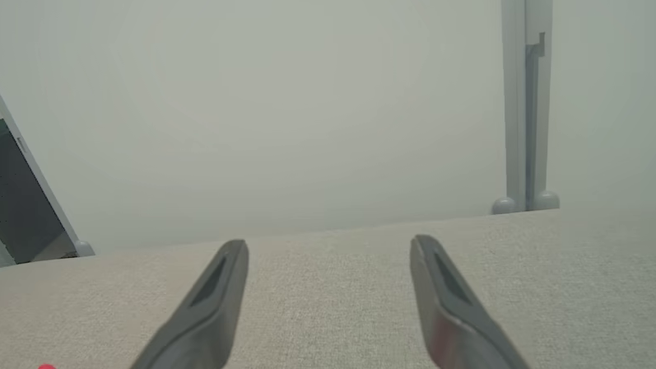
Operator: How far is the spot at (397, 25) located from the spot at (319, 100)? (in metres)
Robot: It's about 0.175 metres.
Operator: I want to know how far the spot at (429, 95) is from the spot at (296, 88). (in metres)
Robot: Around 0.227 metres, point to point.
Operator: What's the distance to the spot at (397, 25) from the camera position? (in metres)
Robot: Its depth is about 0.657 metres.
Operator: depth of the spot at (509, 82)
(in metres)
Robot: It's roughly 0.662 metres from the lens.
